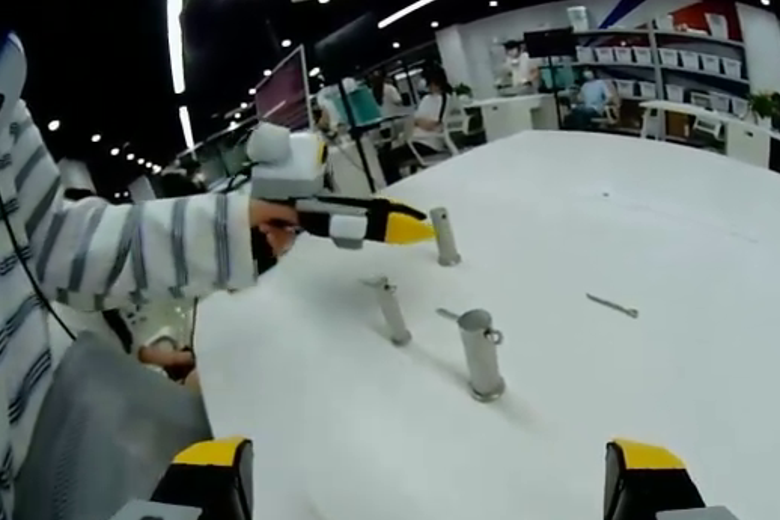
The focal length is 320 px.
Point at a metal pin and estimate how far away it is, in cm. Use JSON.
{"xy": [449, 256], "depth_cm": 35.5}
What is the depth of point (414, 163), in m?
2.315
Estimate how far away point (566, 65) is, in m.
3.625
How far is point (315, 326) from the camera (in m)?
0.332
